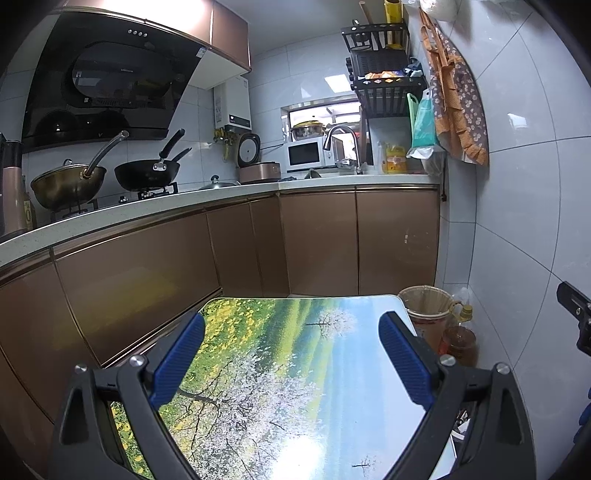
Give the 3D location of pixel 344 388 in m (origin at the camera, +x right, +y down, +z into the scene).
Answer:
(0.087, 0.239, 0.326)

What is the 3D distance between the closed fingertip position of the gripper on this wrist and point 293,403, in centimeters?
28.2

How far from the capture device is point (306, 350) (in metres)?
0.441

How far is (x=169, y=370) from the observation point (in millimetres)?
71

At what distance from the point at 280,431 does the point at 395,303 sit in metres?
0.439

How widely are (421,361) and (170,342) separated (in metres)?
0.103

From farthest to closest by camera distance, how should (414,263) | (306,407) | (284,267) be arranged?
1. (284,267)
2. (414,263)
3. (306,407)

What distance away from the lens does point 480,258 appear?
722 millimetres

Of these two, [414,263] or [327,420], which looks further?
[414,263]

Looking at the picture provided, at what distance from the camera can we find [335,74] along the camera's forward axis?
1.425 metres

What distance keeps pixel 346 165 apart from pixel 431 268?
0.933 meters

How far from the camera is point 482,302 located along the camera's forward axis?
2.177 feet

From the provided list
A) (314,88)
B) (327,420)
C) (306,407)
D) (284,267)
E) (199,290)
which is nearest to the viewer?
(327,420)

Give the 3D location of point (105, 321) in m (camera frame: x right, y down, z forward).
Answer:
(-0.491, 0.192, 0.422)

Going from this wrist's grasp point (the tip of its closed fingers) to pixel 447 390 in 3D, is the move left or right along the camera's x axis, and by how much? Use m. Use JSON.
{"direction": "right", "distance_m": 0.051}

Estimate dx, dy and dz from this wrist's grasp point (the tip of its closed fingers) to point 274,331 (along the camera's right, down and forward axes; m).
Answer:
(-0.044, 0.165, 0.387)

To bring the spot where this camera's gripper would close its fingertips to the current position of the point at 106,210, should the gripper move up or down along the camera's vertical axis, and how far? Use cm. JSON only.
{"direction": "up", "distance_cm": 13.2}

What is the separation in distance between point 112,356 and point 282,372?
48.2 centimetres

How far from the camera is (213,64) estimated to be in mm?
1013

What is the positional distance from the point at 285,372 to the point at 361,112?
5.378 feet

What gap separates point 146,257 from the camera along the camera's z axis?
22.01 inches

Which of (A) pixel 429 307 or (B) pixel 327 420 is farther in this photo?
(A) pixel 429 307

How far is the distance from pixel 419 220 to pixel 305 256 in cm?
69.0

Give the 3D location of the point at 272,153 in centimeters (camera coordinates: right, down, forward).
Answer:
(-17.1, -81.9, 182.2)

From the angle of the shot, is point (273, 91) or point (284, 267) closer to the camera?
point (284, 267)

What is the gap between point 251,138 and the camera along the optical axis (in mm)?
1687

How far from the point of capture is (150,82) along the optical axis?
2.370 ft
